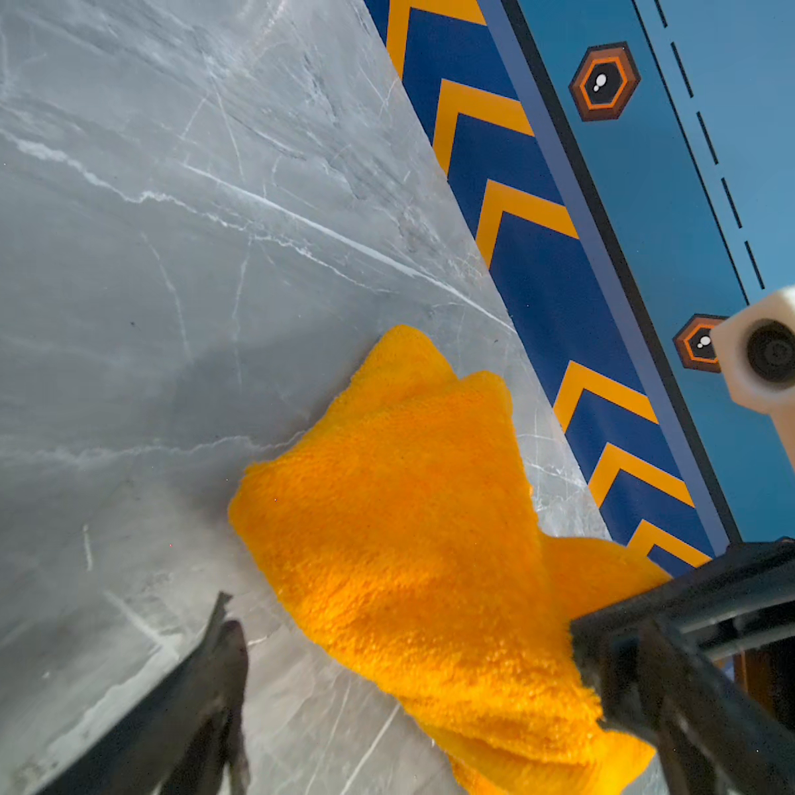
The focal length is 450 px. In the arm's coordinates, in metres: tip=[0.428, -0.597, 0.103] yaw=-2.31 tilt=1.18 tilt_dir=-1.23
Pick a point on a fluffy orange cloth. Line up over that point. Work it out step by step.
Fluffy orange cloth: pixel (409, 561)
Going straight down, the gripper lands at: (307, 642)
Error right in the picture: about 0.018 m
Error up in the picture: about 0.020 m
Picture right, in the arm's axes = (cos(yaw), sin(yaw)) = (cos(-2.31), sin(-2.31)) = (-0.674, -0.739)
Picture up, in the arm's axes = (-sin(yaw), cos(yaw)) = (0.739, -0.674)
Move = error right * picture right + error up * picture up = 0.018 * (-0.674, -0.739) + 0.020 * (0.739, -0.674) = (0.003, -0.027) m
New position = tip + move = (0.428, -0.597) + (0.003, -0.027) = (0.431, -0.624) m
Length of the move = sqrt(0.003^2 + (-0.027)^2) = 0.027 m
Lined up before moving (within 0.02 m)? 0.027 >= 0.02, so no
